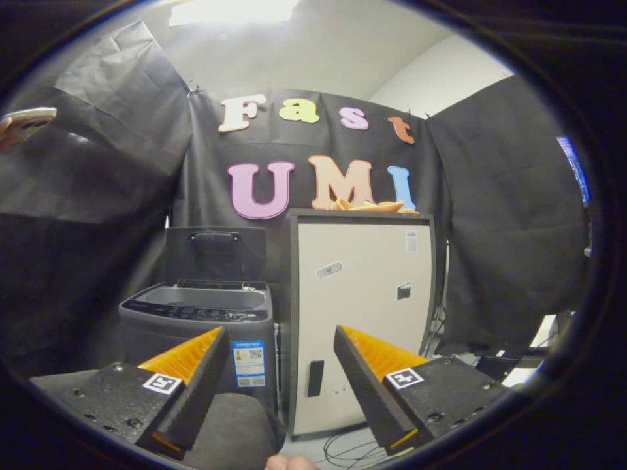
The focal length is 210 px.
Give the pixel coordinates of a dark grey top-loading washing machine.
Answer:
[200, 326]

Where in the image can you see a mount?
(14,130)

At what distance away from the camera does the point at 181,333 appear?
32.5 centimetres

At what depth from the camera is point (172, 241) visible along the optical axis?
1.959 feet

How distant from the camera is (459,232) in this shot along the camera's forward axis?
1104 millimetres

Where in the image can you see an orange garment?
[370,207]

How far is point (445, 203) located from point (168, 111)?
1.605 metres

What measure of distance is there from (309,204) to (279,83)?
1.069 meters

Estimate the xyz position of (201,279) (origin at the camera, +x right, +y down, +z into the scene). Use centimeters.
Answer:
(-36.3, 16.5, 61.8)

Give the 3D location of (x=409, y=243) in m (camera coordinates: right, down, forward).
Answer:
(0.223, 0.021, 0.463)

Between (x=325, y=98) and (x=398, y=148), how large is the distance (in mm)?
577

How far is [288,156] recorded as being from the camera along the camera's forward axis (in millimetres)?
950

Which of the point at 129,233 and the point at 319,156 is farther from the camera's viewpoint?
the point at 319,156

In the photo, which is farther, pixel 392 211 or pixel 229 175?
pixel 229 175

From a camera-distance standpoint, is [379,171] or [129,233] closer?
[129,233]

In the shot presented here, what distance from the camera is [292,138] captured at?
0.969m

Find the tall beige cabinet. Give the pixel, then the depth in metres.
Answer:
[360,307], 0.421 metres

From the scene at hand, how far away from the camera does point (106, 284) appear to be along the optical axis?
39.0 centimetres

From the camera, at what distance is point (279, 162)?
0.937m

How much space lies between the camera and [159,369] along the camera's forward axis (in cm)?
6.3

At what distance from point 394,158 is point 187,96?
127.6 centimetres
